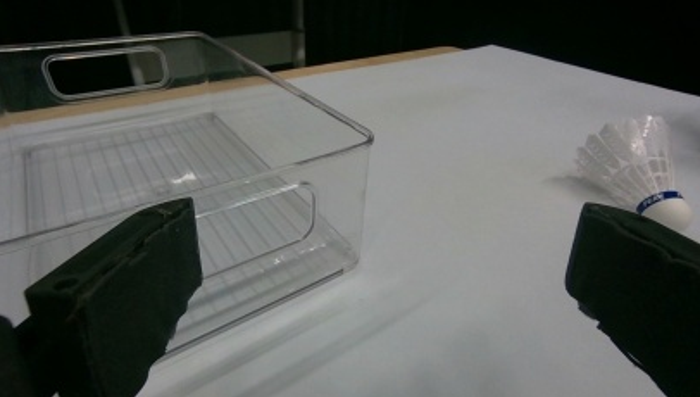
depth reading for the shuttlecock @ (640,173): 25 cm.
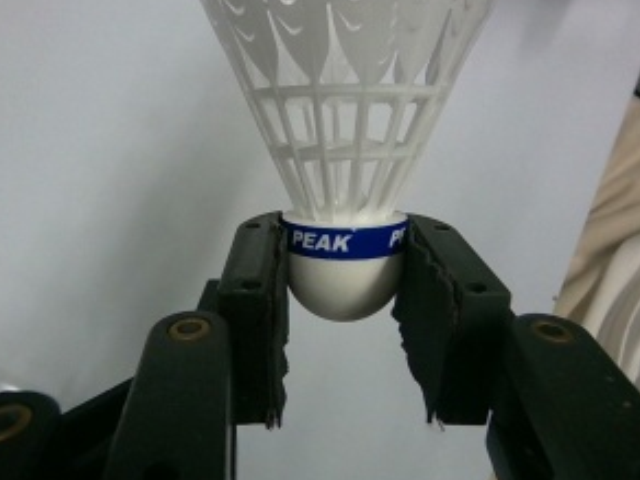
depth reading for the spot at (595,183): 27 cm.
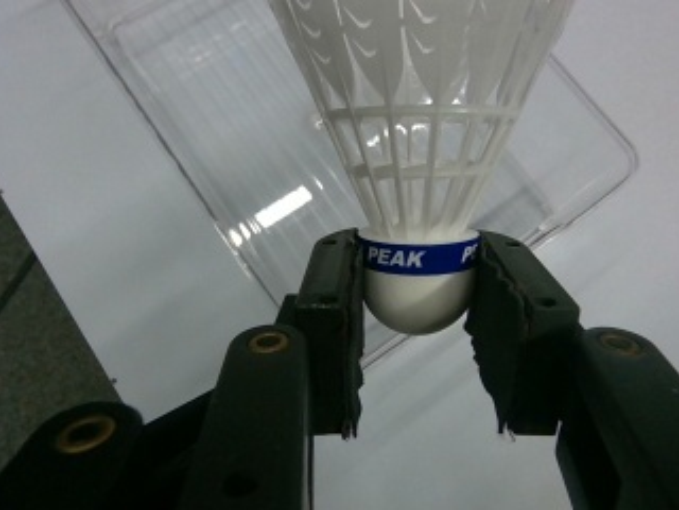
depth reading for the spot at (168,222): 26 cm.
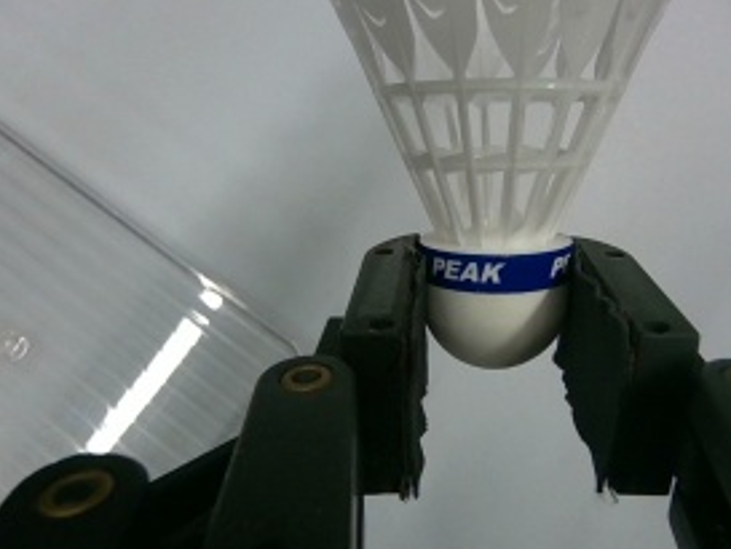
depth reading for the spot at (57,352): 28 cm.
